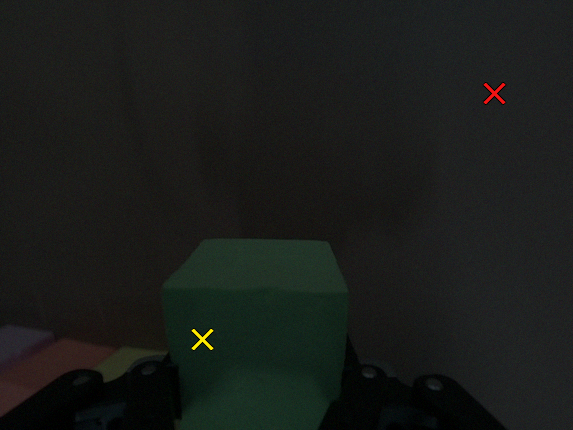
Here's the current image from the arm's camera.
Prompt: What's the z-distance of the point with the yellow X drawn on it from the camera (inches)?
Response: Looks like 4 inches.

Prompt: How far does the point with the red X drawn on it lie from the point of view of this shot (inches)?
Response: Maybe 7 inches.

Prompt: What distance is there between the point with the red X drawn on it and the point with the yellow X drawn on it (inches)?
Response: Approximately 7 inches.

